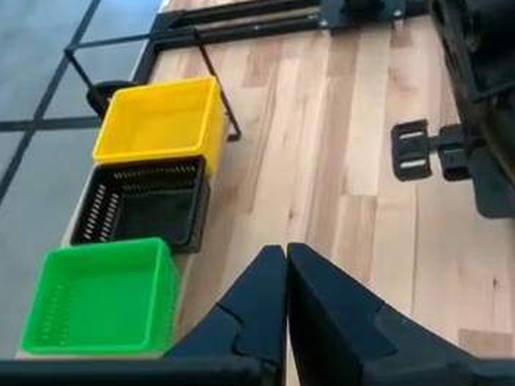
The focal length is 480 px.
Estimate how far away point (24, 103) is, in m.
2.47
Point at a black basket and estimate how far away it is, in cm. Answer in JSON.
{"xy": [147, 198], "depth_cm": 62.2}
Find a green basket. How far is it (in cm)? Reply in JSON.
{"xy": [102, 313], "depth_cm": 54.3}
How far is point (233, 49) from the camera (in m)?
0.80
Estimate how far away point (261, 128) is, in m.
0.69
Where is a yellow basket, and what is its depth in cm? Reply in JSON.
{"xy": [164, 121], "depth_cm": 65.7}
